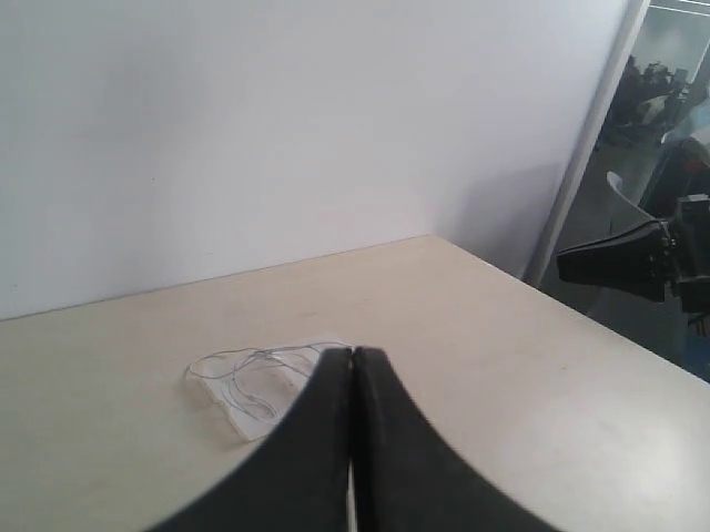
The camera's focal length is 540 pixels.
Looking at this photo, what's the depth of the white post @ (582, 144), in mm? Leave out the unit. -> 1417
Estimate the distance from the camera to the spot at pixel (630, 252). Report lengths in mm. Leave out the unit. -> 382
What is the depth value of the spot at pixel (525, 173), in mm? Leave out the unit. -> 1316
